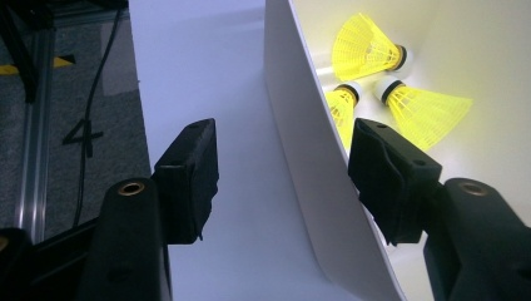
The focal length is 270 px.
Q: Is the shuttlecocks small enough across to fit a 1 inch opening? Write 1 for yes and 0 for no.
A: 0
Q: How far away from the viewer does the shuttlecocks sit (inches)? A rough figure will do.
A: around 10 inches
